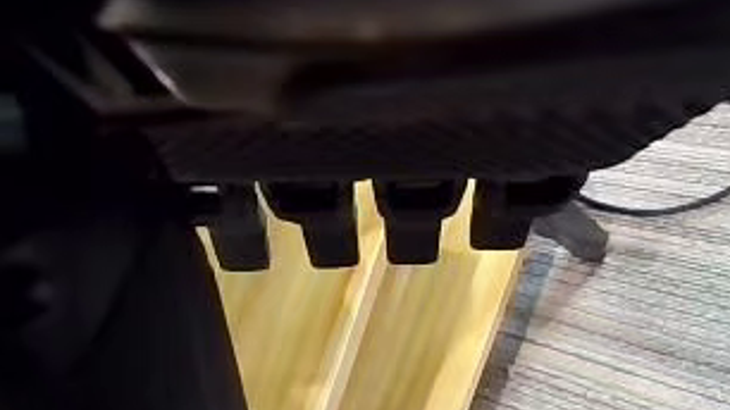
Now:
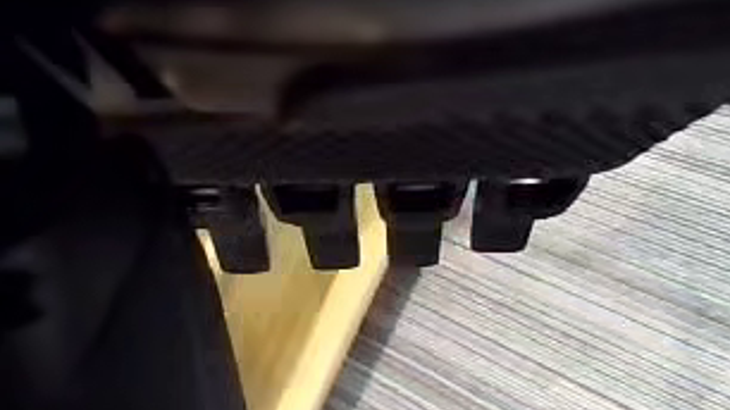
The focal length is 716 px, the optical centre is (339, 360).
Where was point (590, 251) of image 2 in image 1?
[685, 342]
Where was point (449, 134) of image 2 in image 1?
on the gripper
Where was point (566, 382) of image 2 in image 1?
out of view
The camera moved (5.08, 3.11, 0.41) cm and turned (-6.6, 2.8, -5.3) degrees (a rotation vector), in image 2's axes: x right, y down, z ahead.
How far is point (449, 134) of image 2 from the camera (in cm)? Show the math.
Match in image 1: it moves with the camera, so can't triangulate
Depth ≈ 5.9 cm
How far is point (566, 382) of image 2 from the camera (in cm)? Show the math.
Match in image 1: out of view, so can't triangulate
Depth ≈ 57.8 cm
